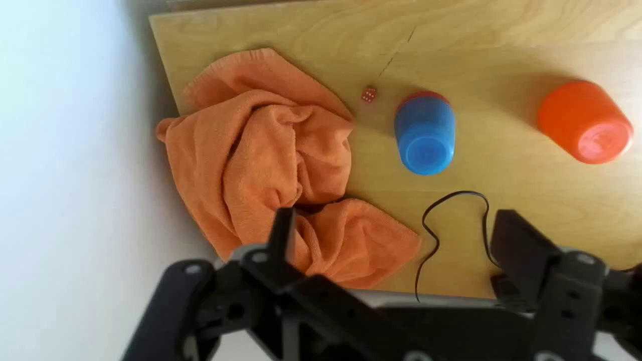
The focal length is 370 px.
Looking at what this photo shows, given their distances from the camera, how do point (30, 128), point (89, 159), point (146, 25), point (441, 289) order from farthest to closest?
1. point (441, 289)
2. point (146, 25)
3. point (89, 159)
4. point (30, 128)

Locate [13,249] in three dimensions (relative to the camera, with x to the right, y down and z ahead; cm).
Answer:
(-32.5, 7.2, 38.6)

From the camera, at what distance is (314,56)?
0.465m

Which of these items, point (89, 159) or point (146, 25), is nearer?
point (89, 159)

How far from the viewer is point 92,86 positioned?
468mm

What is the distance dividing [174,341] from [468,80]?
0.451 m

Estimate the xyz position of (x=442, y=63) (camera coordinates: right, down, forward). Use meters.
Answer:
(0.143, -0.142, 0.442)

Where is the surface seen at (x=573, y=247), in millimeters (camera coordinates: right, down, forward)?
(368, 98, 544)

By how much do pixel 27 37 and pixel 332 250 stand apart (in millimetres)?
426

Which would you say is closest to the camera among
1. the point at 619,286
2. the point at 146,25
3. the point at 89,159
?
the point at 619,286

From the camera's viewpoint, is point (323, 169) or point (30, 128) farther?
point (323, 169)

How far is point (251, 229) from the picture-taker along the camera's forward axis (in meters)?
0.467

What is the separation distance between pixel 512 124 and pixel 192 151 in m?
0.417

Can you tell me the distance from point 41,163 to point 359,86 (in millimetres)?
381

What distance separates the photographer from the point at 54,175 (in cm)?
42.5

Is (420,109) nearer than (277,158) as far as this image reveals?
Yes

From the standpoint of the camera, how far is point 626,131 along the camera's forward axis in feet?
1.190

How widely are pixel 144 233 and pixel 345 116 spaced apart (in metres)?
0.350

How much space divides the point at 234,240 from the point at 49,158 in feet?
0.777

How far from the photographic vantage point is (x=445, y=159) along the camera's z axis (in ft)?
1.313

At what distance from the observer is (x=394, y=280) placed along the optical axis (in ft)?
2.109

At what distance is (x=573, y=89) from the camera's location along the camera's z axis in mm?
416

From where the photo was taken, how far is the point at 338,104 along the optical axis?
48.2 cm
